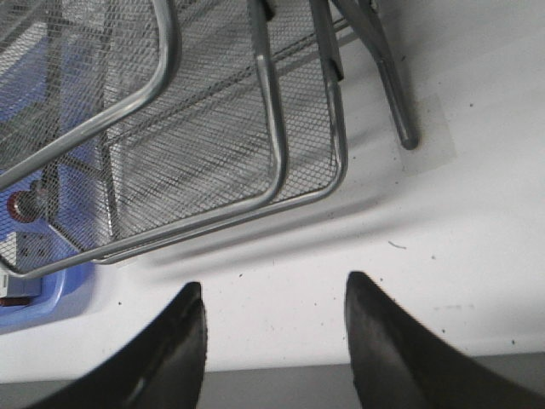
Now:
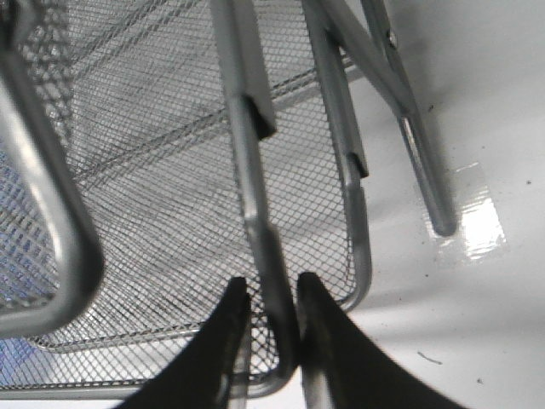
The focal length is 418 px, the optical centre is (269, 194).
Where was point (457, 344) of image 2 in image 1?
[418, 231]
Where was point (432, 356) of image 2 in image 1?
[399, 243]
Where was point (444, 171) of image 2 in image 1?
[412, 104]
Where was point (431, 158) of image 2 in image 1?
[400, 92]
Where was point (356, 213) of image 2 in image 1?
[335, 110]
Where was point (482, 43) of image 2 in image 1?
[440, 8]
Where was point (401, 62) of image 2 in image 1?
[381, 25]
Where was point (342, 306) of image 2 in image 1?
[326, 188]
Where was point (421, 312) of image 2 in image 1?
[391, 211]
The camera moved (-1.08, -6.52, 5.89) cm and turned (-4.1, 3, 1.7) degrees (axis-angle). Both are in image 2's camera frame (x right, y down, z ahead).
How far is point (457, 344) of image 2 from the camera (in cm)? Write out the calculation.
Same point in image 1: (418, 231)
Lens distortion: small
With the camera's turn undone = (418, 231) rotated by (4.1, -3, -1.7) degrees = (394, 197)
Disparity in y = 197 − 344 = -147 px
Pixels from centre = 197 − 194 = 3 px
Depth = (focal length × move down − pixels from centre × move ahead) / disparity = (418 × (-6.52) − 3 × 5.89) / (-147) = (-2725.36 − 17.67) / (-147) = -2743.03 / (-147) = 18.7 cm
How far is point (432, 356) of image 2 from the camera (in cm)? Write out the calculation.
Same point in image 1: (399, 243)
Lens distortion: small
With the camera's turn undone = (399, 243) rotated by (4.1, -3, -1.7) degrees = (376, 209)
Disparity in y = 209 − 356 = -147 px
Pixels from centre = 209 − 194 = 15 px
Depth = (focal length × move down − pixels from centre × move ahead) / disparity = (418 × (-6.52) − 15 × 5.89) / (-147) = (-2725.36 − 88.35) / (-147) = -2813.71 / (-147) = 19.1 cm
